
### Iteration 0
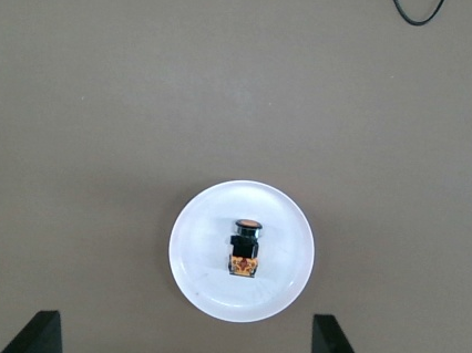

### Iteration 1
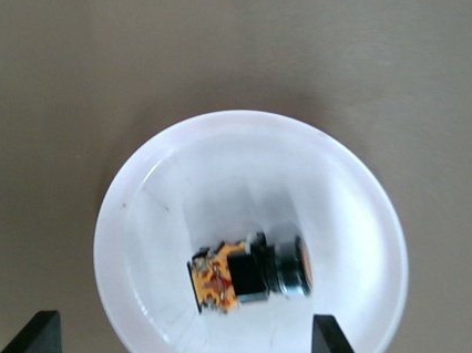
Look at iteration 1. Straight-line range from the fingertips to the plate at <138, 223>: 4.8 inches.
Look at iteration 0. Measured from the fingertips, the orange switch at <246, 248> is 14.6 inches away.
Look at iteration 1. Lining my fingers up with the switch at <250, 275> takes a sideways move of 1.1 inches right.
